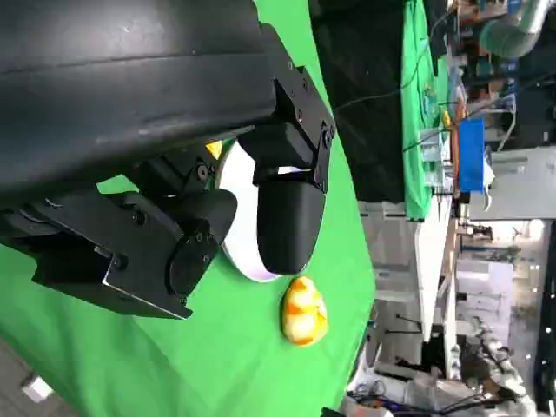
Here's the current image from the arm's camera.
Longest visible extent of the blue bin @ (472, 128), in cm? 22.9
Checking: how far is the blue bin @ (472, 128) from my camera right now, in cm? 106.3
